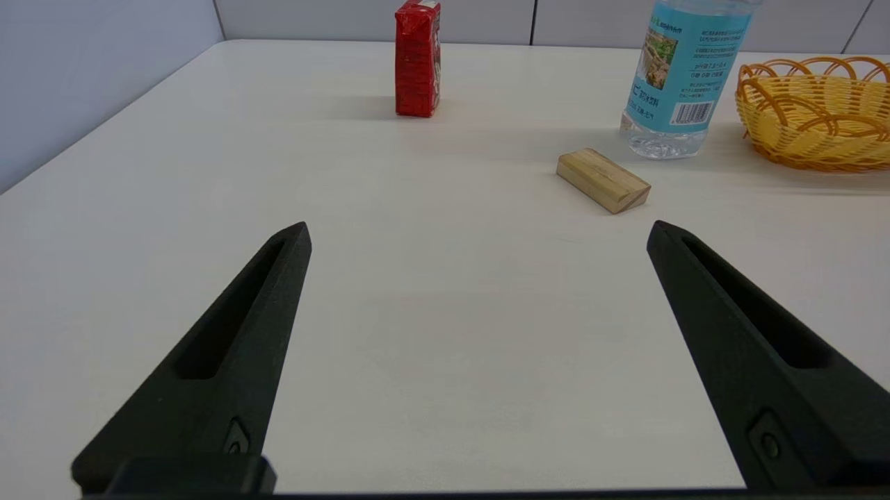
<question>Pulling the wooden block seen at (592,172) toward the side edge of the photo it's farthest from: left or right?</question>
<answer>left</answer>
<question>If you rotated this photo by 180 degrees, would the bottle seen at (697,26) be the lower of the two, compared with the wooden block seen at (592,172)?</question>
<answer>yes</answer>
